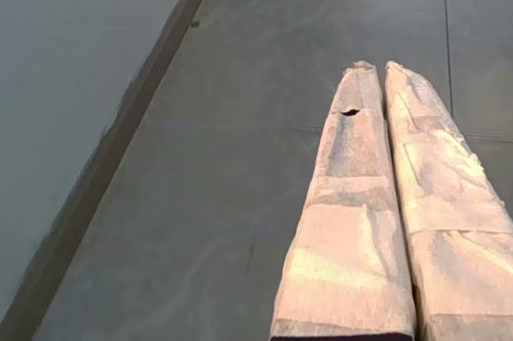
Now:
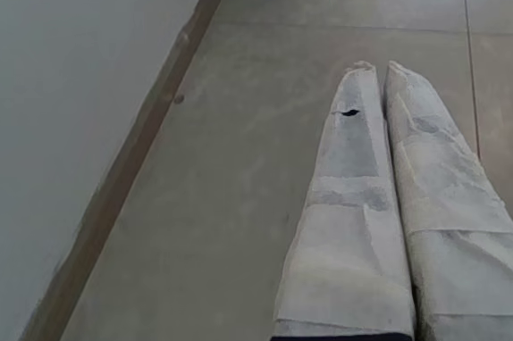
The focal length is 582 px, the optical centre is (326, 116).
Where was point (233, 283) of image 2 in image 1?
[246, 149]
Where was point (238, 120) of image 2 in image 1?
[247, 37]
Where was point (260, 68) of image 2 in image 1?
[265, 0]
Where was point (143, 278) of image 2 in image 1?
[173, 147]
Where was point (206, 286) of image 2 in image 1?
[224, 151]
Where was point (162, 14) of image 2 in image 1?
out of view
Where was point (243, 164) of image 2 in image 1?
[252, 69]
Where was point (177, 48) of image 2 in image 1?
out of view
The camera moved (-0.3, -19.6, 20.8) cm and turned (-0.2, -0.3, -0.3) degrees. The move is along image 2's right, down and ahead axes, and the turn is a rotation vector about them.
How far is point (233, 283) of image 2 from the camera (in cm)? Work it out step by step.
In image 1: (246, 149)
Lens distortion: small
Corrected for the turn = (246, 149) rotated by (0.2, 0.3, 0.3) degrees = (249, 147)
Disparity in y = 147 - 283 = -136 px
Pixels from centre = 147 - 116 = 31 px
Depth = (focal length * move down - pixels from centre * move ahead) / disparity = (582 * (-19.6) - 31 * 20.8) / (-136) = (-11407.2 - 644.8) / (-136) = -12052 / (-136) = 88.6 cm
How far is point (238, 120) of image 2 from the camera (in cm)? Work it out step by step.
In image 1: (247, 37)
Lens distortion: small
Corrected for the turn = (247, 37) rotated by (0.2, 0.3, 0.3) degrees = (250, 35)
Disparity in y = 35 - 120 = -85 px
Pixels from centre = 35 - 116 = -81 px
Depth = (focal length * move down - pixels from centre * move ahead) / disparity = (582 * (-19.6) - (-81) * 20.8) / (-85) = (-11407.2 - (-1684.8)) / (-85) = -9722.4 / (-85) = 114.4 cm
